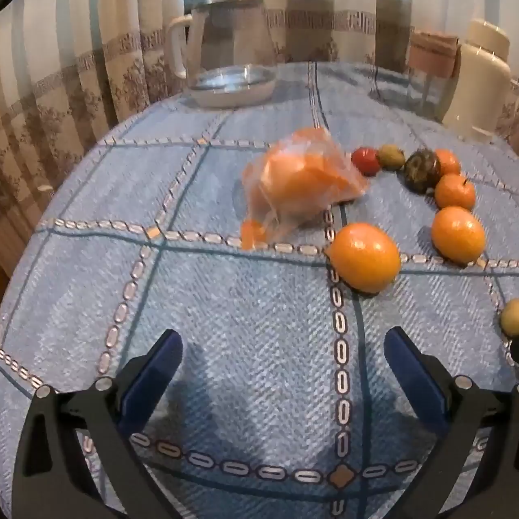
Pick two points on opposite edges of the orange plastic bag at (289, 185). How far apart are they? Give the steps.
Real size ≈ 5.5 cm
Opposite edges: (269, 149), (308, 220)
Size in the image = sqrt((308 - 269)^2 + (220 - 149)^2) = 81 px
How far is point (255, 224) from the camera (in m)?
0.165
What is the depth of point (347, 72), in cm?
39.0
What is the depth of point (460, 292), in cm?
14.1
